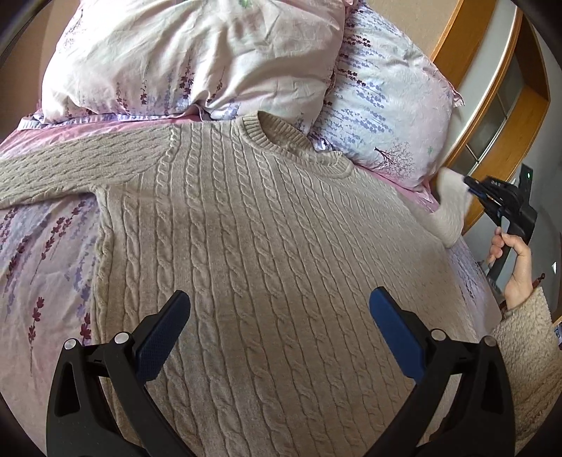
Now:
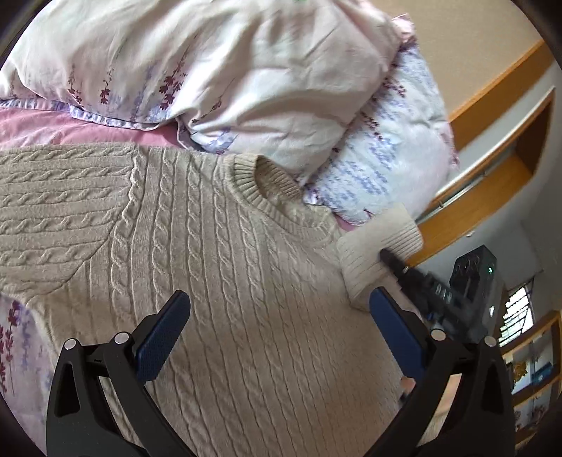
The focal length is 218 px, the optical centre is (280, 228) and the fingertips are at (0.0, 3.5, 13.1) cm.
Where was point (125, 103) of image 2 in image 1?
[158, 100]
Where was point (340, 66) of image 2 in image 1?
[294, 36]
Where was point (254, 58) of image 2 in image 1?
[232, 50]
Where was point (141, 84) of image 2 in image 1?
[166, 86]
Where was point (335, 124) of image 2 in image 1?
[316, 81]
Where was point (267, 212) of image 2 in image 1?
[279, 152]
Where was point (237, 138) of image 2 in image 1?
[241, 105]
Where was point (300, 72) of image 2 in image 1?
[265, 49]
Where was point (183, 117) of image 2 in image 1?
[200, 103]
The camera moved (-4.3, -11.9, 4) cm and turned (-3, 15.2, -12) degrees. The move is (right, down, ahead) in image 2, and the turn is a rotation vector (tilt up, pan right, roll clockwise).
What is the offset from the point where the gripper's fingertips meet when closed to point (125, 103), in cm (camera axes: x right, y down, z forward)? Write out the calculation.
In image 1: (158, 100)
Lens distortion: too large to triangulate
Estimated depth ~ 14.1 cm
Right of the camera ~ -14.7 cm
Down from the camera ~ -11.9 cm
Offset = (right, down, depth) - fingertips = (-14.7, -11.9, 14.1) - (0.0, 3.5, 13.1) = (-14.7, -15.4, 1.0) cm
If I closed now, would that point be between the fingertips? no
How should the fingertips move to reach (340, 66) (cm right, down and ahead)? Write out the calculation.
In image 1: (294, 36)
Lens distortion: too large to triangulate
Estimated depth ~ 18.3 cm
Right of the camera ~ 6.6 cm
Down from the camera ~ -17.9 cm
Offset = (right, down, depth) - fingertips = (6.6, -17.9, 18.3) - (0.0, 3.5, 13.1) = (6.6, -21.4, 5.2) cm
If I closed now, would that point be between the fingertips? no
